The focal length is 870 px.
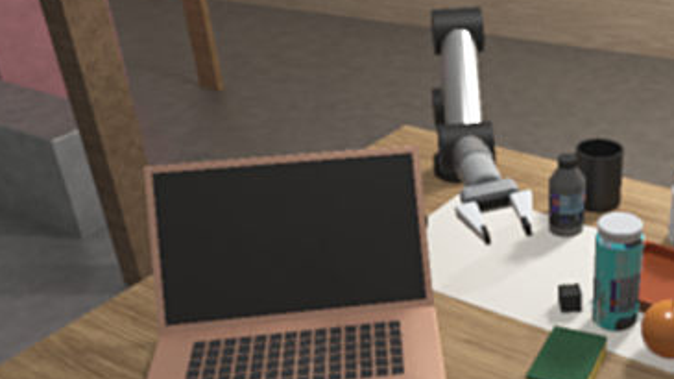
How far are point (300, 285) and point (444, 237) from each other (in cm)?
27.3

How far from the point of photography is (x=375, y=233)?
1.190 meters

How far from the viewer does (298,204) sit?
1203 mm

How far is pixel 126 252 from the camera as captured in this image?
261.5cm

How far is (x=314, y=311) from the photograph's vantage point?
3.884 ft

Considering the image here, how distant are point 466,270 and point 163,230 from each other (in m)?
0.414

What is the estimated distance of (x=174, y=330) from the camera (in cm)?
119.5

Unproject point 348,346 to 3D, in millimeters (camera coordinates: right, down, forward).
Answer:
(14, 199, 1116)

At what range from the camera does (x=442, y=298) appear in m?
1.207

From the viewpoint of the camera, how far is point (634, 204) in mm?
1378

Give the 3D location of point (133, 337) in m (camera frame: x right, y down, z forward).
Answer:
(-0.261, 0.197, 1.218)

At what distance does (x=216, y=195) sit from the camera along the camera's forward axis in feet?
3.976

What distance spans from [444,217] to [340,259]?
11.00 inches

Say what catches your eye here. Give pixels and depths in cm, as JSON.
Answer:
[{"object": "sponge", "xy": [565, 366], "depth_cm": 99.1}, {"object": "laptop", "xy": [288, 309], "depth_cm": 118.6}, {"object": "bottle", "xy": [565, 198], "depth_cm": 127.8}]
